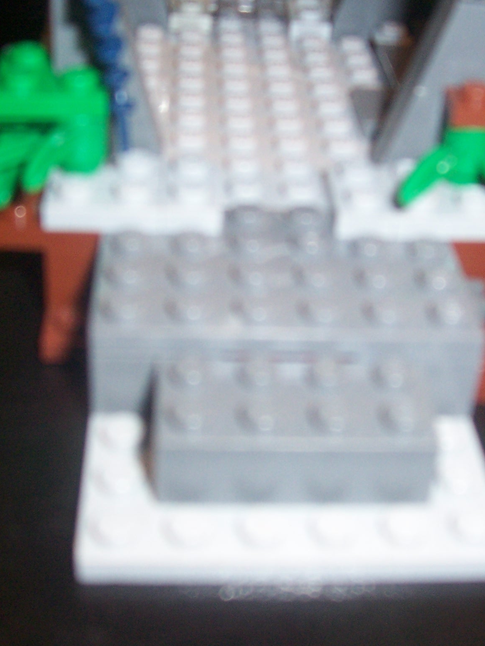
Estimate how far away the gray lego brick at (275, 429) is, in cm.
12.5
